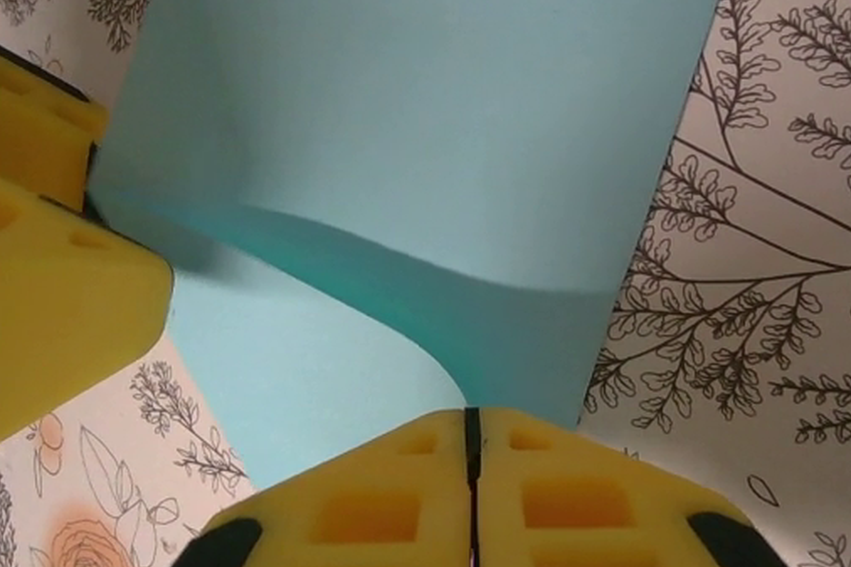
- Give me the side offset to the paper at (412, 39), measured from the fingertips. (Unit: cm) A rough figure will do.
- Left 1 cm
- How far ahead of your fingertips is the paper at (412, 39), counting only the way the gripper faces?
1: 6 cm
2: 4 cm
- 1
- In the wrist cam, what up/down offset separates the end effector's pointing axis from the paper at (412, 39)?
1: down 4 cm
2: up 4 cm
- 2
